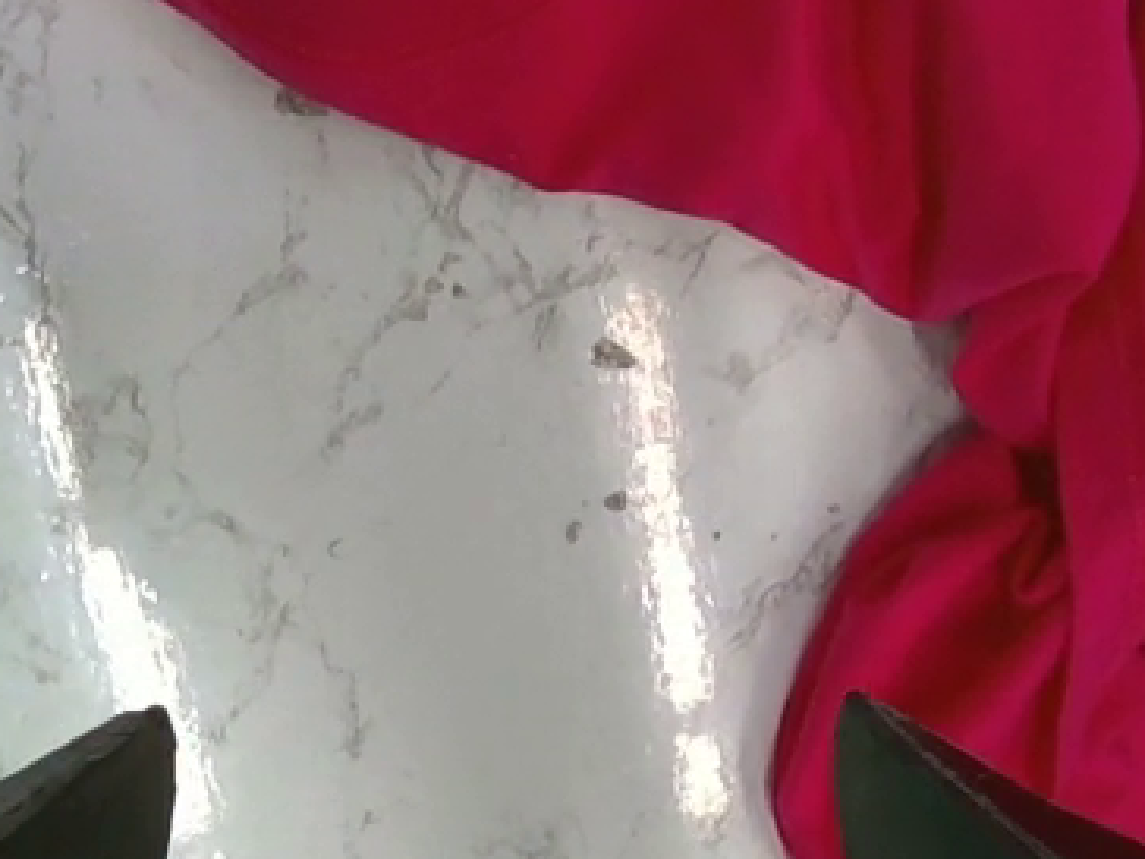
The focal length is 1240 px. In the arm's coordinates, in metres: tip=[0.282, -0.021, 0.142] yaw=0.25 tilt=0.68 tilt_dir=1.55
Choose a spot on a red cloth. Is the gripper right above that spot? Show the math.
Red cloth: at (1133, 92)
Going straight down, the gripper lands at: (379, 531)
Offset right in the picture ≈ 0.139 m
Offset up in the picture ≈ 0.088 m
Picture right, in the arm's axes = (cos(yaw), sin(yaw)) = (cos(0.25), sin(0.25)) = (0.969, 0.247)
Picture up, in the arm's axes = (-sin(yaw), cos(yaw)) = (-0.247, 0.969)
Move = offset right × picture right + offset up × picture up = 0.139 × (0.969, 0.247) + 0.088 × (-0.247, 0.969) = (0.113, 0.120) m
New position = tip + move = (0.282, -0.021) + (0.113, 0.120) = (0.395, 0.099) m
Distance to move = √(0.113² + 0.120²) = 0.165 m
Lined up (within 0.02 m)? 0.165 ≥ 0.02, so no
